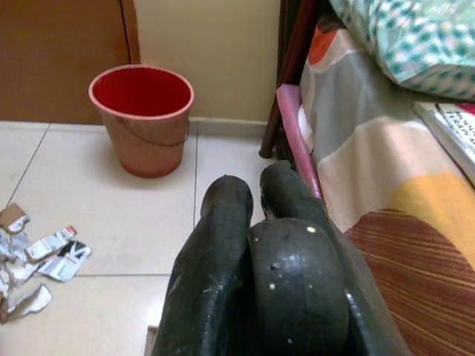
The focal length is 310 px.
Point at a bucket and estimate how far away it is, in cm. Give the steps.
Pixel: (156, 137)
Edges: (127, 64), (176, 168)
Span in pixels = sqrt((176 - 127)**2 + (168 - 64)**2) = 115 px
Actual span ~ 35.5 cm
Distance = focal length * actual span / span in pixels = 310 * 35.5 / 115 = 95.7 cm
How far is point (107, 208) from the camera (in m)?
0.931
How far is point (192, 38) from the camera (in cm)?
91.9
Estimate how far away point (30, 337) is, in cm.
69.6
